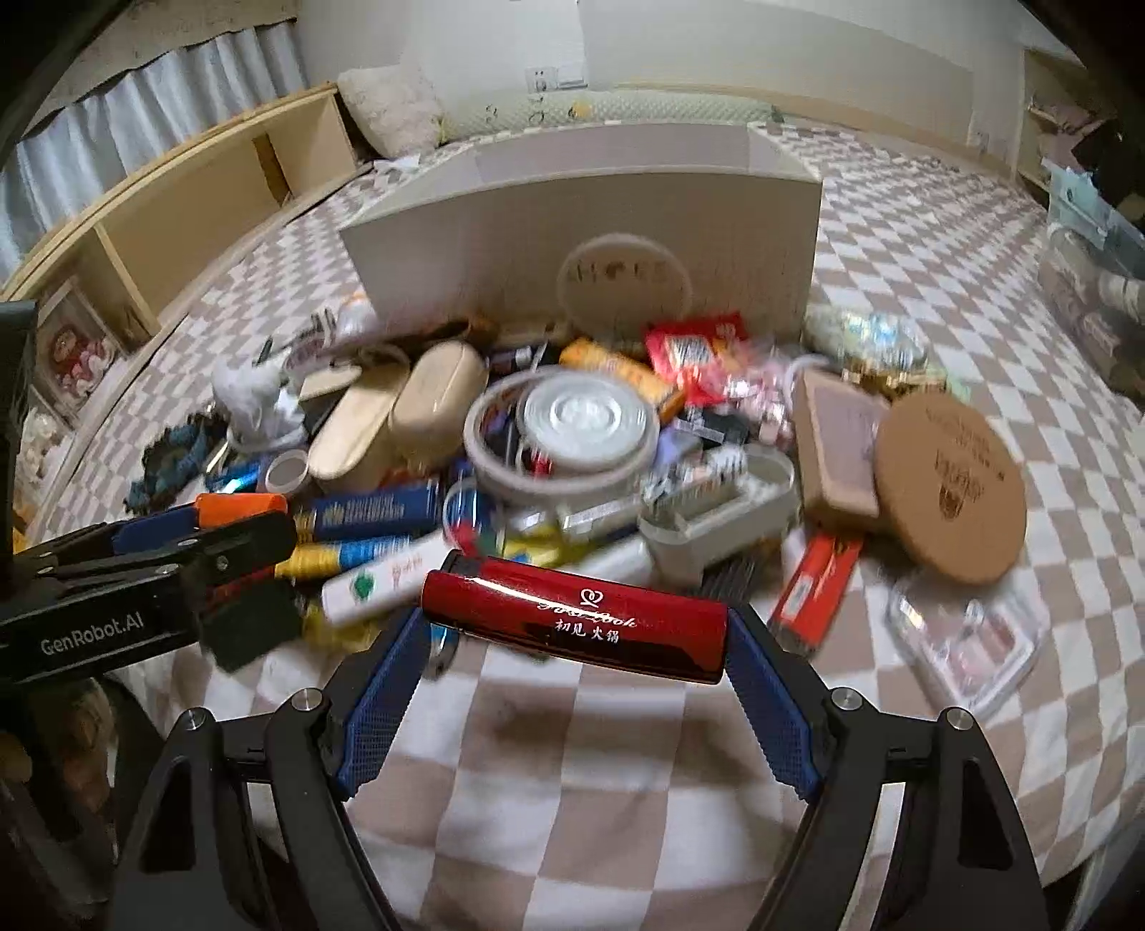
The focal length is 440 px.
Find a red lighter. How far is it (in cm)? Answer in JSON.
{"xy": [554, 612], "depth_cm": 10.6}
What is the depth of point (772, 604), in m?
0.164
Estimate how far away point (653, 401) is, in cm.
21.5
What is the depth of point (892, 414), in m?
0.163
